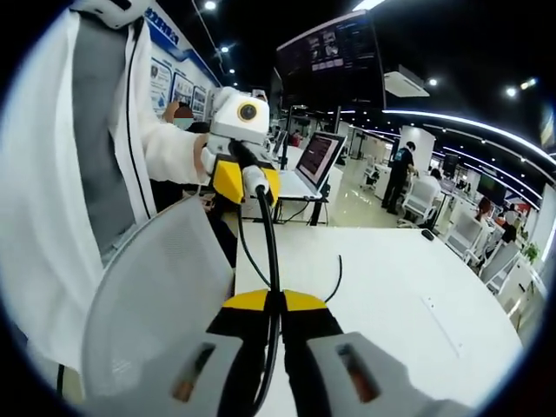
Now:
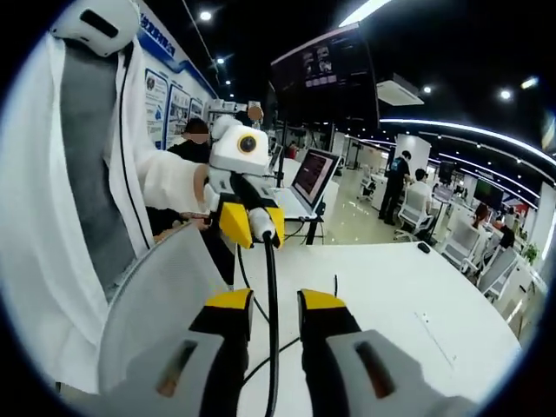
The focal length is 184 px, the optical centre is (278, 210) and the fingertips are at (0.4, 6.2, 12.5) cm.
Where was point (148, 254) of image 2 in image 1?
[148, 222]
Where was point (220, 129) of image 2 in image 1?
[221, 99]
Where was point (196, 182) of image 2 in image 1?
[196, 151]
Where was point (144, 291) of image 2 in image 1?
[142, 259]
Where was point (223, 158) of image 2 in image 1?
[223, 125]
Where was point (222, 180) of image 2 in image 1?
[221, 145]
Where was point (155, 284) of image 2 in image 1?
[155, 254]
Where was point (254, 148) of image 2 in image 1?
[255, 117]
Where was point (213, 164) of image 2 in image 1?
[213, 131]
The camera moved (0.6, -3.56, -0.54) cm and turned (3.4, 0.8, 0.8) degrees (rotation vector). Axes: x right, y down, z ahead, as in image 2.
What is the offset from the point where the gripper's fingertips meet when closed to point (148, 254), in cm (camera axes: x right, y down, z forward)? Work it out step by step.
In image 1: (148, 222)
Lens distortion: too large to triangulate
Depth by eye ≈ 23.6 cm
Right of the camera ≈ -20.9 cm
Down from the camera ≈ 7.0 cm
From the fingertips = (right, down, depth) − fingertips = (-20.9, 7.0, 23.6) − (0.4, 6.2, 12.5) = (-21.3, 0.8, 11.1) cm
Between the fingers? no
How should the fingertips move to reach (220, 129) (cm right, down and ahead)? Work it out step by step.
In image 1: (221, 99)
Lens distortion: too large to triangulate
Depth by eye ≈ 22.3 cm
Right of the camera ≈ -7.8 cm
Down from the camera ≈ -11.0 cm
From the fingertips = (right, down, depth) − fingertips = (-7.8, -11.0, 22.3) − (0.4, 6.2, 12.5) = (-8.2, -17.2, 9.8) cm
Between the fingers? no
